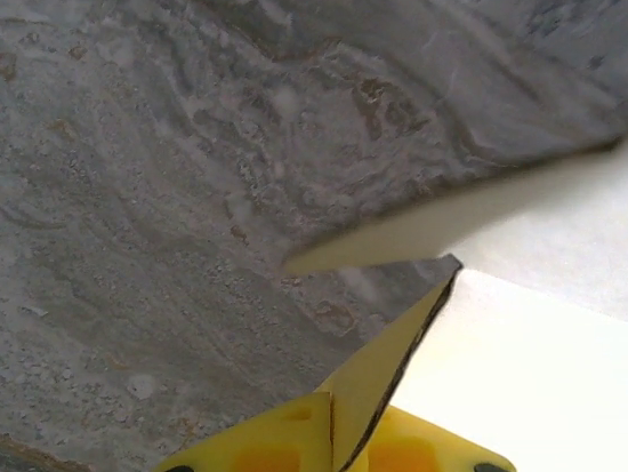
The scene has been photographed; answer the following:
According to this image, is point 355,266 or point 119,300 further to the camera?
point 355,266

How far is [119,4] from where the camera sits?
0.838ft

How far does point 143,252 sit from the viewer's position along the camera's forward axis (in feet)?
0.69

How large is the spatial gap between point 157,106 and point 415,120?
0.16 metres

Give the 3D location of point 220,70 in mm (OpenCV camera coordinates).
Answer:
(-53, -95, 261)

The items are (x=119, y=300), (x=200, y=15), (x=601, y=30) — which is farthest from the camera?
(x=601, y=30)

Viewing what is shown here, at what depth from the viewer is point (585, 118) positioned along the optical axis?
357 millimetres

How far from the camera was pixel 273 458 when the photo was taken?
0.228ft

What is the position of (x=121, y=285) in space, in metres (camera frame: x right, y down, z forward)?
(-0.086, 0.022, 0.200)

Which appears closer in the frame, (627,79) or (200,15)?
(200,15)

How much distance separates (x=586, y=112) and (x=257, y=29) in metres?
0.27

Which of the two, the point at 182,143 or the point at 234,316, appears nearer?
the point at 234,316

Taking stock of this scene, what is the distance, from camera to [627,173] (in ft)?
1.15

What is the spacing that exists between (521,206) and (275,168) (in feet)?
0.56

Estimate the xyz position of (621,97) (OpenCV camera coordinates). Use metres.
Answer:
(0.269, -0.121, 0.386)

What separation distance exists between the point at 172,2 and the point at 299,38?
78 mm

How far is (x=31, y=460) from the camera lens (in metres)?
0.17

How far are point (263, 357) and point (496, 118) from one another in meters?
0.24

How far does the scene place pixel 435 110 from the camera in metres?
0.30

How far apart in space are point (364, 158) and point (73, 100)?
158 millimetres

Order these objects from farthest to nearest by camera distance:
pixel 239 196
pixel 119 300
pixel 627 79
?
pixel 627 79 > pixel 239 196 > pixel 119 300

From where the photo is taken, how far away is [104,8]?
0.25 meters

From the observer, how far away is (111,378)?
185 millimetres
